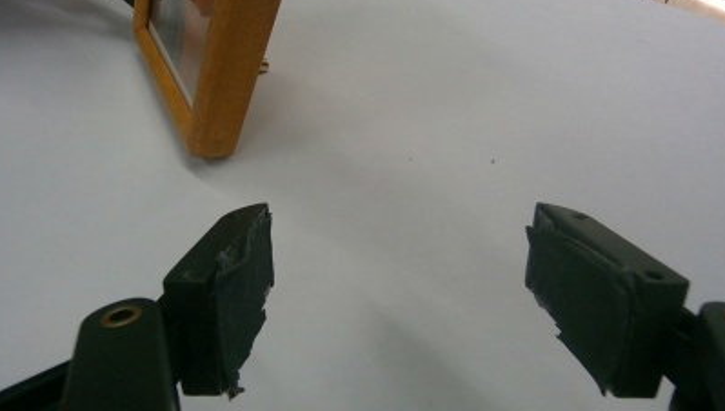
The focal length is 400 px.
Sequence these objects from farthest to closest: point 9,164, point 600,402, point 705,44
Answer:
point 705,44 > point 9,164 > point 600,402

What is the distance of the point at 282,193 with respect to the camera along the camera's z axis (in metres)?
0.18

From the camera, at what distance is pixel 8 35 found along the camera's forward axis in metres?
0.25

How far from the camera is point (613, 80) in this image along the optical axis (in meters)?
0.26

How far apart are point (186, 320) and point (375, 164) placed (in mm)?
141

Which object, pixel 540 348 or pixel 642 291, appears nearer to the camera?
pixel 642 291

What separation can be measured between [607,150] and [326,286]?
17.2 centimetres

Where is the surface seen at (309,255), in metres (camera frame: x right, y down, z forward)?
(-0.022, 0.021, 0.165)

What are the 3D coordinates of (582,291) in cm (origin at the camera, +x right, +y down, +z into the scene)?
(4.3, 1.7, 7.7)

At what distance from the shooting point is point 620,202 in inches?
7.55

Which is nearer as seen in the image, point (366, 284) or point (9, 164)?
point (366, 284)

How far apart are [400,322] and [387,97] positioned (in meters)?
0.14

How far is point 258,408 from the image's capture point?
0.425ft

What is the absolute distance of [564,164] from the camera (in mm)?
206

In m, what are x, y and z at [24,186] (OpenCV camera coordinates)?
(-0.154, -0.009, 0.180)

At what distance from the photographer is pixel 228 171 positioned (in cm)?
19.1

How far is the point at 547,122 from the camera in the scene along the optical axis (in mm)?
226

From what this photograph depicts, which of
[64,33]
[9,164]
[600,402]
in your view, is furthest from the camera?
[64,33]

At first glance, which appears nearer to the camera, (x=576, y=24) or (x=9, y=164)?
(x=9, y=164)

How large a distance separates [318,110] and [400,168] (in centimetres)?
6.0

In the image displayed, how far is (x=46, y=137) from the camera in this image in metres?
0.20

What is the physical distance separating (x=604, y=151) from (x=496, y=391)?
0.15 meters

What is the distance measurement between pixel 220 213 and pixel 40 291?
7.1 cm
